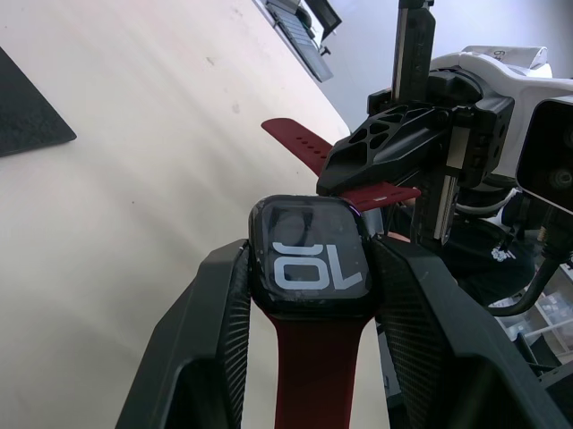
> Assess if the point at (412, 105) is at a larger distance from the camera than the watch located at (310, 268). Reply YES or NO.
YES
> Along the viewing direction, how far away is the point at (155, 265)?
14.9 cm or so.
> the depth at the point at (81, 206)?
13.7 cm, roughly.
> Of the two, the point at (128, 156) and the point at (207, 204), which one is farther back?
The point at (207, 204).
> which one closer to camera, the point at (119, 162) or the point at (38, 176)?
The point at (38, 176).
